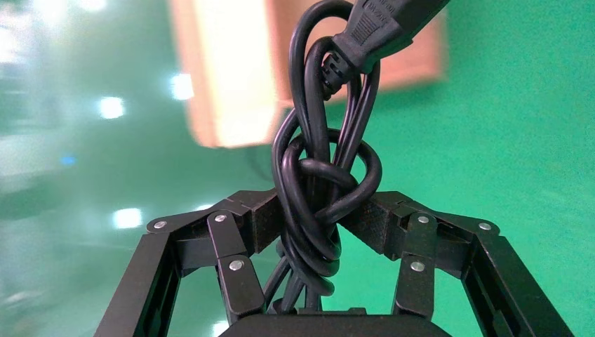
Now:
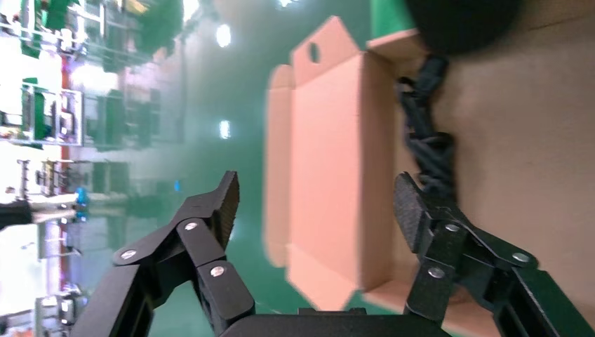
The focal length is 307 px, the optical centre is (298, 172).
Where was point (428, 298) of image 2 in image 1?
on the gripper
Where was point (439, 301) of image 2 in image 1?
on the gripper
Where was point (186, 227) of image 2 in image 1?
on the gripper
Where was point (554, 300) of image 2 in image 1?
on the gripper
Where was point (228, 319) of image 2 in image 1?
on the gripper
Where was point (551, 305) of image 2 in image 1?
on the gripper
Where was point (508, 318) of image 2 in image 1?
on the gripper
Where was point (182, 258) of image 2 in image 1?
on the gripper
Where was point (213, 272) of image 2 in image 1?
on the gripper
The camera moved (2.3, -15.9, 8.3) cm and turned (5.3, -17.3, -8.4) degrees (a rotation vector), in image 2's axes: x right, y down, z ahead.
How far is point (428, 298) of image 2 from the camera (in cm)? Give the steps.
In image 1: it moves with the camera, so can't triangulate
Estimated depth: about 8.1 cm
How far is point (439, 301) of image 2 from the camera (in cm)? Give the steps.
In image 1: it moves with the camera, so can't triangulate
Estimated depth: about 8.0 cm
